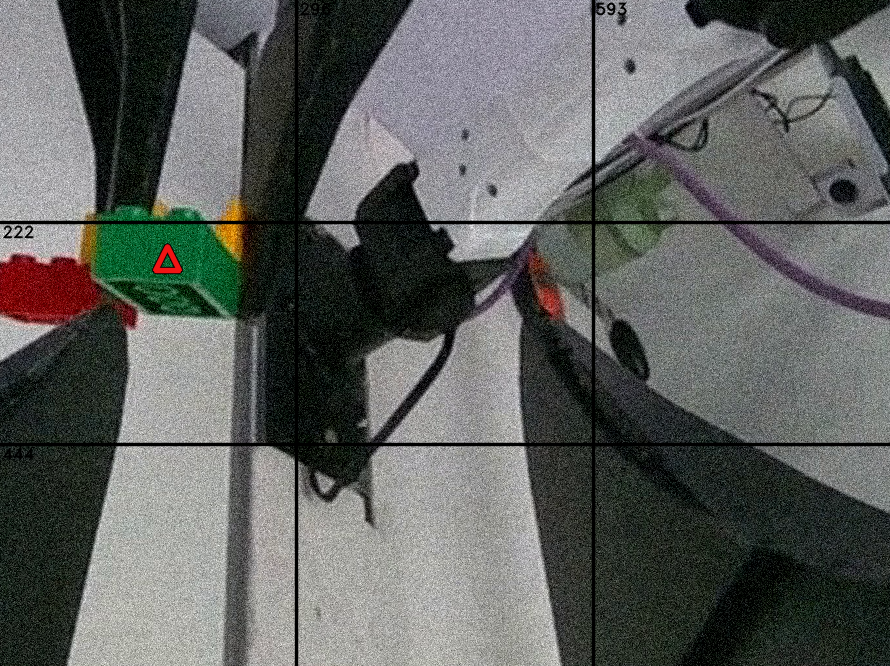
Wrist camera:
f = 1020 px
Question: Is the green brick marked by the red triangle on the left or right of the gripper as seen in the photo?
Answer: Left.

